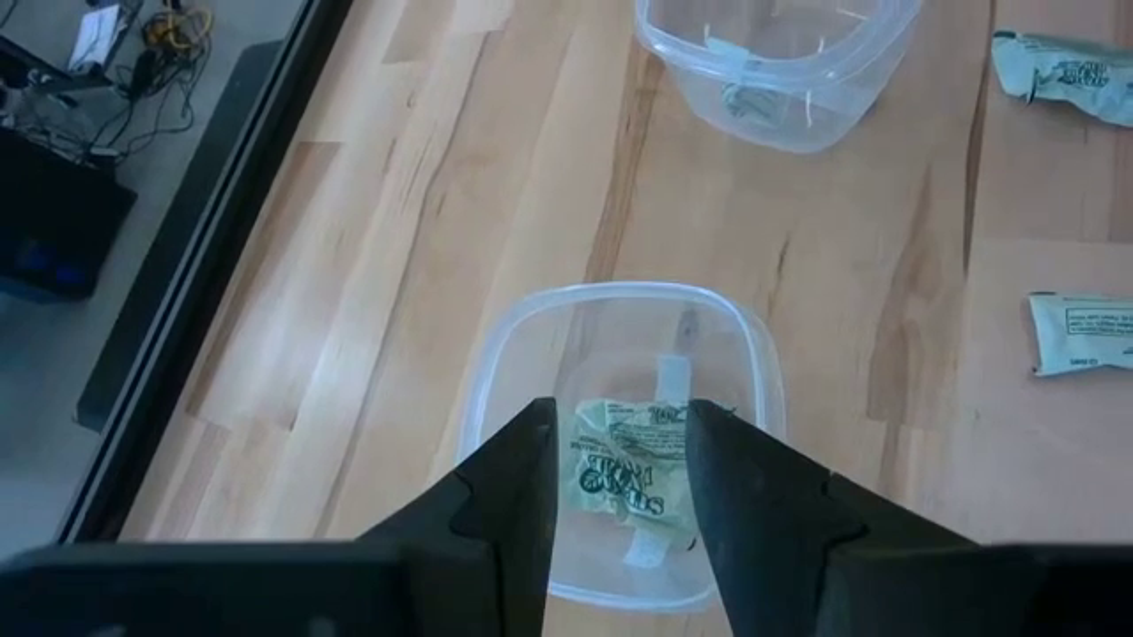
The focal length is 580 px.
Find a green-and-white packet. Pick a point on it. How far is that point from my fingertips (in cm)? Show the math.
Where the fingertips would meet: pixel (624, 424), depth ≈ 11.0 cm
Green-and-white packet: pixel (1059, 69), depth ≈ 17.4 cm
Forward = object depth − fingertip depth = 17.4 − 11.0 = 6.4 cm
Right of the fingertips ≈ 13.9 cm
Down from the fingertips ≈ -9.7 cm
Straight-line distance = √(forward² + right² + down²) = √(6.4² + 13.9² + (-9.7)²) = 18.1 cm
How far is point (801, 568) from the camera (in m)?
0.064
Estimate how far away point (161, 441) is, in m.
0.312
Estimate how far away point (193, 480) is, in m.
0.291
